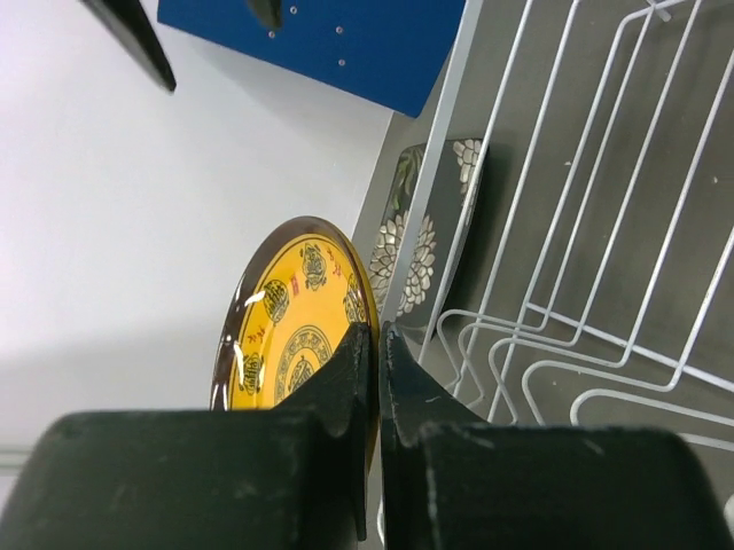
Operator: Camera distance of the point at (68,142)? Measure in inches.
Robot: 22.4 in
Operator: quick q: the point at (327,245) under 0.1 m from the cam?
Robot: no
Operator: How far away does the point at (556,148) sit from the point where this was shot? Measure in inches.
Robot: 13.2 in
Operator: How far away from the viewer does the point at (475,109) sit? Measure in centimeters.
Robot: 45.2 cm
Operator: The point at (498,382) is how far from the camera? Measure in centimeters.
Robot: 33.5 cm
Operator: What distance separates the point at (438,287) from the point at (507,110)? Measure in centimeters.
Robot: 17.3 cm
